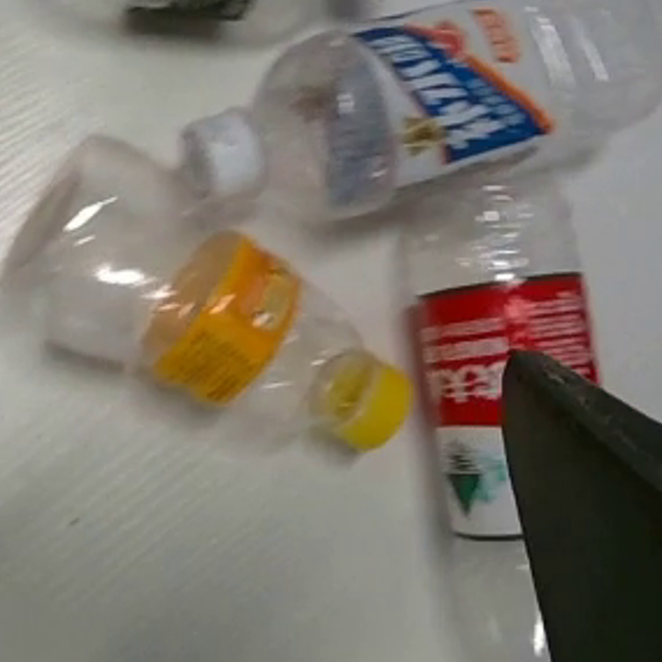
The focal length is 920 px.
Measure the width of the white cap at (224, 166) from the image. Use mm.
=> 29 millimeters
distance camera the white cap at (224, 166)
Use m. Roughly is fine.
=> 0.31 meters
